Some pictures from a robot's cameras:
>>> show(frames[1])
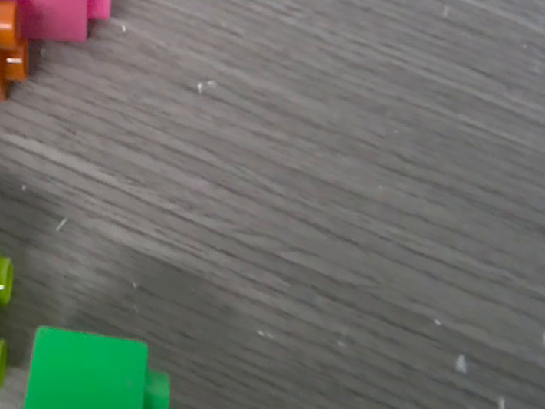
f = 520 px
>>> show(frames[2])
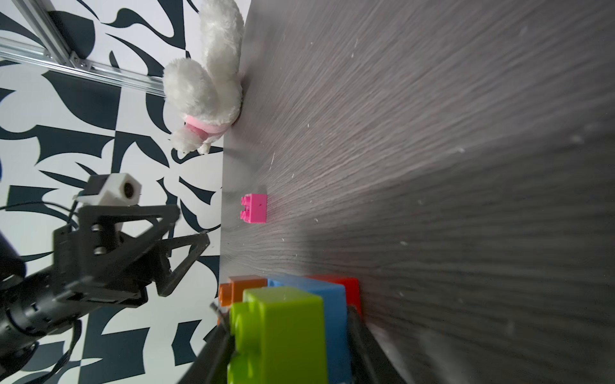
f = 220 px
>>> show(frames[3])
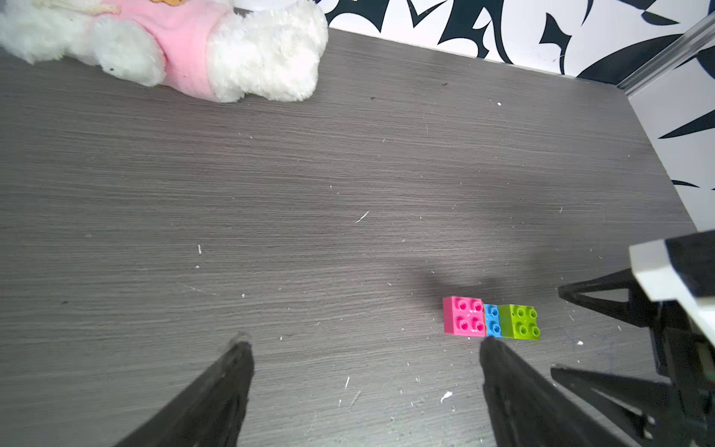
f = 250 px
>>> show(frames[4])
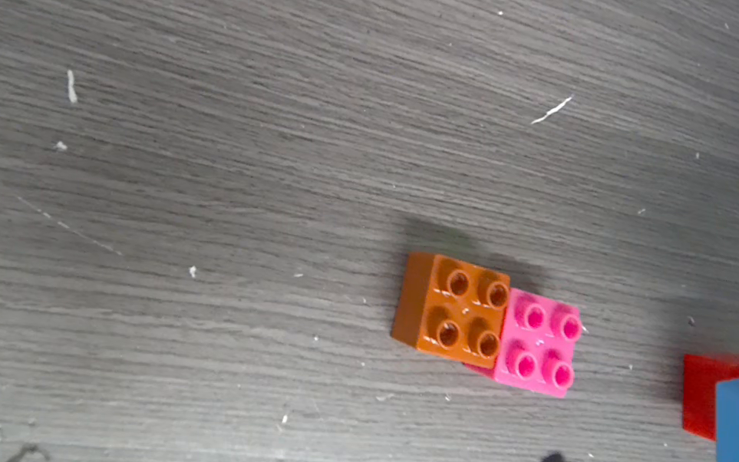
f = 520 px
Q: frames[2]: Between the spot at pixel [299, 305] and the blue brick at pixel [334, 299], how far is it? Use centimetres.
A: 2 cm
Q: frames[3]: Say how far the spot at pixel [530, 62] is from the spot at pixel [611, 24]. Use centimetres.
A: 15 cm
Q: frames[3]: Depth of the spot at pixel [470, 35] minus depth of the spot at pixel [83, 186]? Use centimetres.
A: 25 cm
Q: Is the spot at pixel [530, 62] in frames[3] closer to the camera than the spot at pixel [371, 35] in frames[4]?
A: no
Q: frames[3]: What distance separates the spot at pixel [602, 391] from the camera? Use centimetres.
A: 20 cm
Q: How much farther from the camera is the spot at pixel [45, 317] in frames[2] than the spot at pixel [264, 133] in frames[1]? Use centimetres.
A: 6 cm
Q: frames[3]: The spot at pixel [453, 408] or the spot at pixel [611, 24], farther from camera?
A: the spot at pixel [611, 24]
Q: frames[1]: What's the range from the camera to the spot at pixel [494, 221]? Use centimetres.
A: 14 cm
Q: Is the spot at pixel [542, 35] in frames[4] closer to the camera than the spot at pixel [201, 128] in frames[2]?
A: yes
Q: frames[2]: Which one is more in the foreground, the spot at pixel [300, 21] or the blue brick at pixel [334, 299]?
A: the blue brick at pixel [334, 299]
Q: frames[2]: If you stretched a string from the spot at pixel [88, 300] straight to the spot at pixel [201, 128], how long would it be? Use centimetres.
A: 31 cm
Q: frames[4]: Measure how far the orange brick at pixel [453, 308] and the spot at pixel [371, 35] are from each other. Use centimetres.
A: 10 cm
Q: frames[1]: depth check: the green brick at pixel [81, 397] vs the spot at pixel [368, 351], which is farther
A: the spot at pixel [368, 351]
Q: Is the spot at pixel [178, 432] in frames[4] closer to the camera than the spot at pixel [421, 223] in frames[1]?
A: no
